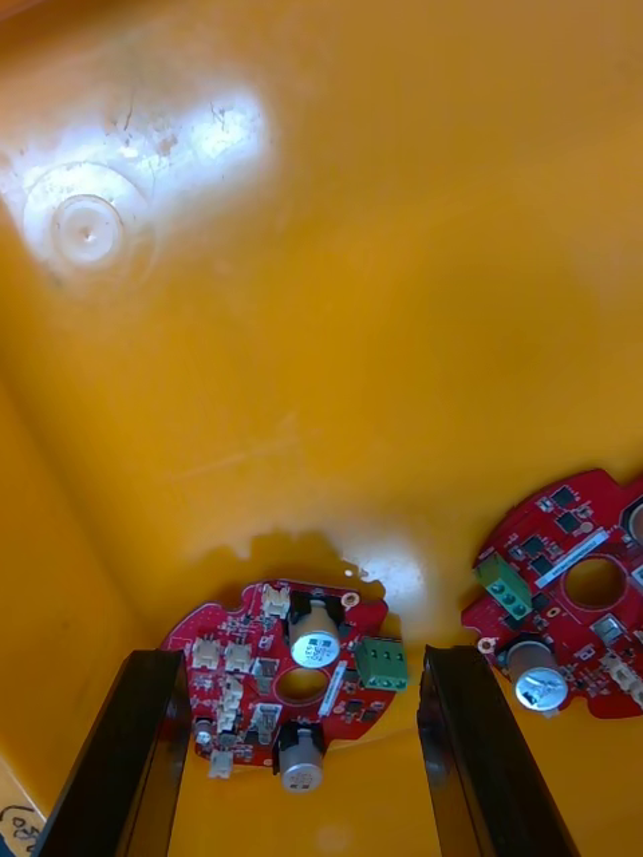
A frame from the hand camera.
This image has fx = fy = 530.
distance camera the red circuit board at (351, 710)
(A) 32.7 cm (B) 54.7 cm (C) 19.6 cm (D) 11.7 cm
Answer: C
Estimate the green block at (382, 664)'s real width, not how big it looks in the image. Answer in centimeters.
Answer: 1.7 cm
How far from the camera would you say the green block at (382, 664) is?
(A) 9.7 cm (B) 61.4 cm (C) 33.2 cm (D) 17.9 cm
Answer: D
